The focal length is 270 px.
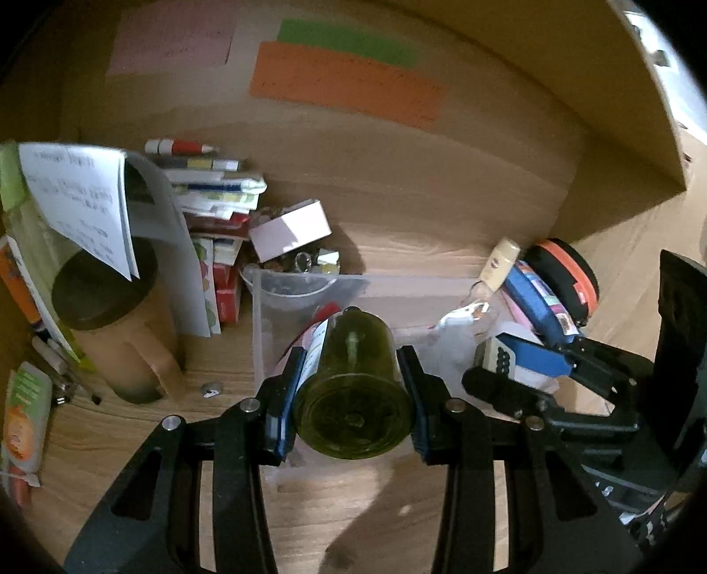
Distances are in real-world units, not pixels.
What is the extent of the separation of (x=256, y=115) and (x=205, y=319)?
0.20 metres

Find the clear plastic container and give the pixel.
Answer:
[265,318]

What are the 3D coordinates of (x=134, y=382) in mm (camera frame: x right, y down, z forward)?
(-161, 72, 141)

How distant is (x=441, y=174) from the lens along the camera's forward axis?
0.31m

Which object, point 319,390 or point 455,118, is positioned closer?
point 319,390

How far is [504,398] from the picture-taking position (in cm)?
11.3

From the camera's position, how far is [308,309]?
10.17 inches

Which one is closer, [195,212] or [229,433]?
[229,433]

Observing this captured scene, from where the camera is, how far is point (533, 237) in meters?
0.41

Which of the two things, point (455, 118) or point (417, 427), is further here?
point (455, 118)

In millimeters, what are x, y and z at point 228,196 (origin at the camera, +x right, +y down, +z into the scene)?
(-93, -66, 179)

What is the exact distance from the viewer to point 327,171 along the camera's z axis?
279mm

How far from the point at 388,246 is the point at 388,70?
0.740ft

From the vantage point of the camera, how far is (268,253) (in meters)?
0.24

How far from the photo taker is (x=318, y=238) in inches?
9.69

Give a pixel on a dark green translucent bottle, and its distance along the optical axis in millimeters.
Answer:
(351, 388), 75 millimeters

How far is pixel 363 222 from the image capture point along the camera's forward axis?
0.33 metres

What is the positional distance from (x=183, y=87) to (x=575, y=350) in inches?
15.70

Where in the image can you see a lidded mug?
(119, 318)

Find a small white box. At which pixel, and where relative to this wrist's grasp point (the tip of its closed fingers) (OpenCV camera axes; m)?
(292, 230), offset (-0.054, -0.084, 0.106)

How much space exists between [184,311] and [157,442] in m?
0.19
